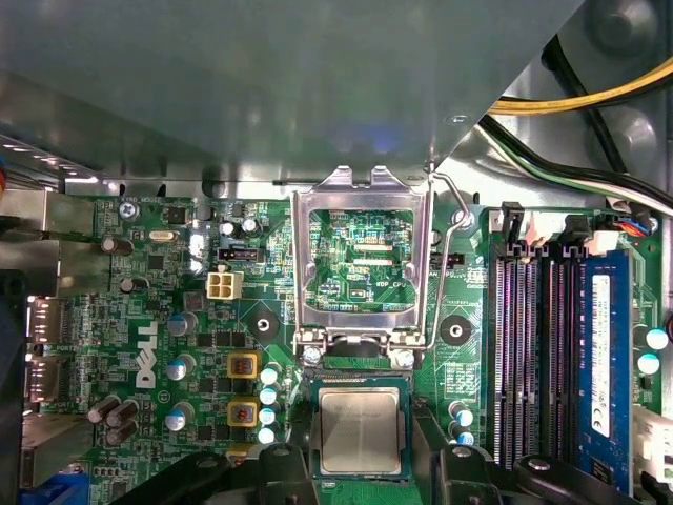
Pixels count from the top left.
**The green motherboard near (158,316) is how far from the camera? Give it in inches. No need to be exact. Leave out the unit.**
7

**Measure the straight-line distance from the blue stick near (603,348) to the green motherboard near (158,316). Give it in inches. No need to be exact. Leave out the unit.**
6

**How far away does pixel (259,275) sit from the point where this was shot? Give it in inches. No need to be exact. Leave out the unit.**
7

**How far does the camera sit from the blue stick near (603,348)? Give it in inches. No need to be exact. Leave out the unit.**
6

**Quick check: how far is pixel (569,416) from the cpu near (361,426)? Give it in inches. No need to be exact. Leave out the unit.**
3

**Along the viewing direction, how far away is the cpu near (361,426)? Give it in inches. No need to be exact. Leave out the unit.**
6

